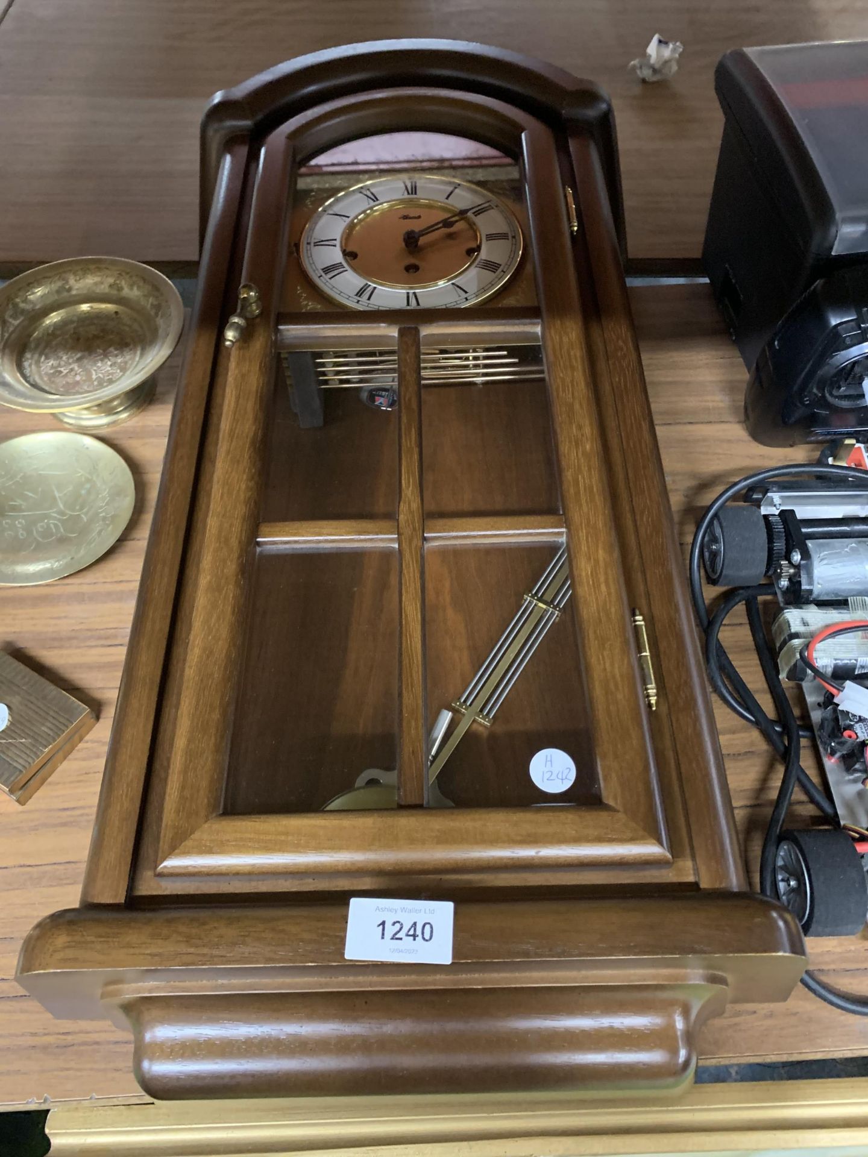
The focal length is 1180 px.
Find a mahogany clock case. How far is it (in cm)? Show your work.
Location: (399, 617)
Opposite edges: (407, 42), (407, 1086)
Apparent size = 1086 - 42 = 1044 px
Actual size ≈ 56.6 cm
Depth = focal length · actual size / apparent size = 1180 · 56.6 / 1044 = 64.0 cm
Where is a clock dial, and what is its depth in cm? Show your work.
Location: (411, 243)
Opposite edges: (300, 250), (520, 238)
Apparent size = √((520 - 300)² + (250 - 238)²) = 220 px
Actual size ≈ 15.0 cm
Depth = focal length · actual size / apparent size = 1180 · 15.0 / 220 = 80.5 cm
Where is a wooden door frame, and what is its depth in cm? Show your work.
Location: (229, 569)
Opposite edges: (397, 876), (426, 89)
Apparent size = √((426 - 397)² + (876 - 89)²) = 788 px
Actual size ≈ 41.3 cm
Depth = focal length · actual size / apparent size = 1180 · 41.3 / 788 = 61.8 cm
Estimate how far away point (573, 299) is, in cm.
73.6
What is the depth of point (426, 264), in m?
0.80
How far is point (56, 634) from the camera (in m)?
0.88
